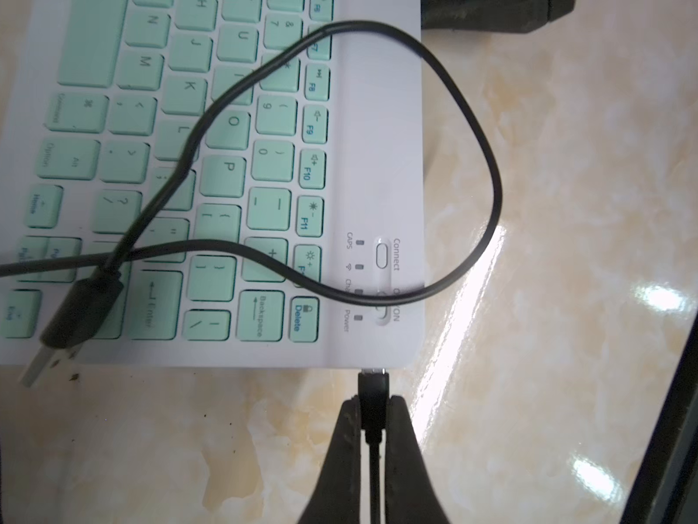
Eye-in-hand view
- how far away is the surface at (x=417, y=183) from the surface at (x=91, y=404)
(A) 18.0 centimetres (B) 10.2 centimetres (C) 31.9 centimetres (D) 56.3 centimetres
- A
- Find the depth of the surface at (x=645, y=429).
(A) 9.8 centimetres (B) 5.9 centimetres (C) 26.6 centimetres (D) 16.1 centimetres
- D
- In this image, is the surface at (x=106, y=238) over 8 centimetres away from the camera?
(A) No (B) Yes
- B
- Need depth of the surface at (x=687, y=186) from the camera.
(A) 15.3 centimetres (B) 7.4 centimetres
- A
